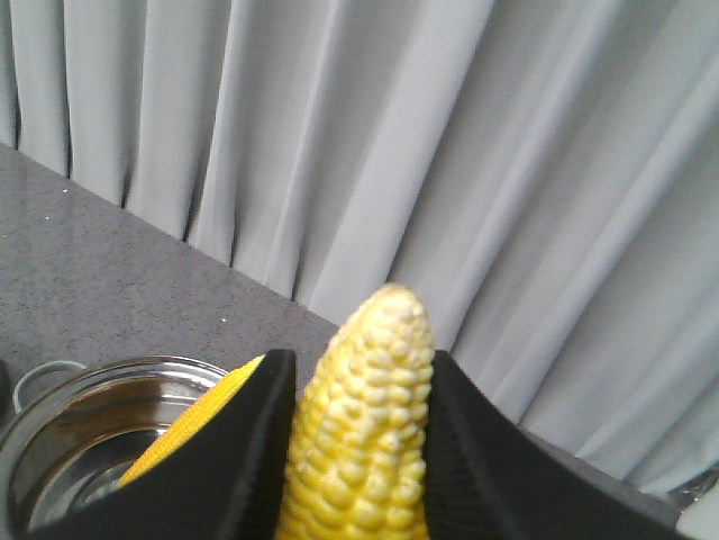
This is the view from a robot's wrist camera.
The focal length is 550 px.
* **depth diff the point at x=401, y=110 - the point at x=72, y=387:** 6 inches
* **the point at x=407, y=142 depth (from camera):** 27 inches
* **closer: the point at x=244, y=430 or the point at x=157, y=273:** the point at x=244, y=430
* **camera-to-point at x=531, y=306 distance:** 28 inches
* **distance camera to the point at x=93, y=290:** 31 inches
